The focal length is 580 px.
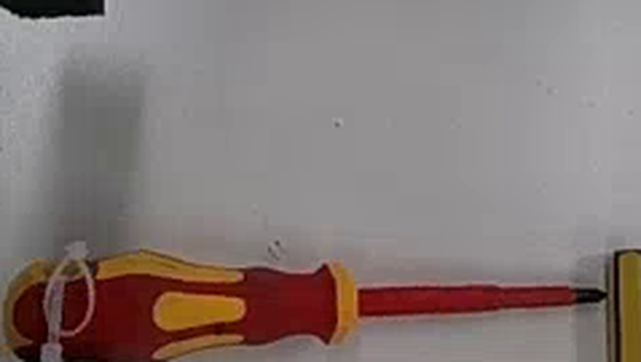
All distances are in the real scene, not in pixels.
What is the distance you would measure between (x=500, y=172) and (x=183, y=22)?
5.05 inches

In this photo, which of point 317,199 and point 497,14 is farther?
point 497,14

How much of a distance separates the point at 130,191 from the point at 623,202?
0.188 metres

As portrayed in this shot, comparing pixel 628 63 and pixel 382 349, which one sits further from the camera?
pixel 628 63

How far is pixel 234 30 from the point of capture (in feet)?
0.681

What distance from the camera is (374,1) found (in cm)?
22.1

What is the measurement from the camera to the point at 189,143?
0.197 m

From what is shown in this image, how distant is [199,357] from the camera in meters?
0.187

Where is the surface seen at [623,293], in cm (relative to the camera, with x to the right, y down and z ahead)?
(11.0, 4.1, 20.9)

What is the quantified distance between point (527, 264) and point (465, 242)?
0.026 meters

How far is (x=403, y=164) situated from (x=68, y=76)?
0.390ft

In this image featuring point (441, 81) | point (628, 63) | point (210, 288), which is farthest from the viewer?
point (628, 63)

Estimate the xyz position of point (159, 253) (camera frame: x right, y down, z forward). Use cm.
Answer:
(-5.2, 2.4, 18.9)

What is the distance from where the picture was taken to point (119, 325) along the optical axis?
0.156 metres

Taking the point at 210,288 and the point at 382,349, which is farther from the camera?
the point at 382,349

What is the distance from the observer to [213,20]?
0.207 meters

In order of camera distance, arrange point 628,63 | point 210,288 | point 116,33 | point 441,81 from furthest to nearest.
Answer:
point 628,63
point 441,81
point 116,33
point 210,288

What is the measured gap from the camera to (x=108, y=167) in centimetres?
19.1

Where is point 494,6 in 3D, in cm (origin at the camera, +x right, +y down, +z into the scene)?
(7.0, -7.0, 23.2)

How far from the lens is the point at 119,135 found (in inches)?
7.60

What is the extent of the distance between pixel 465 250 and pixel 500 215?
0.020 metres

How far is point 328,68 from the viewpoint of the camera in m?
0.213
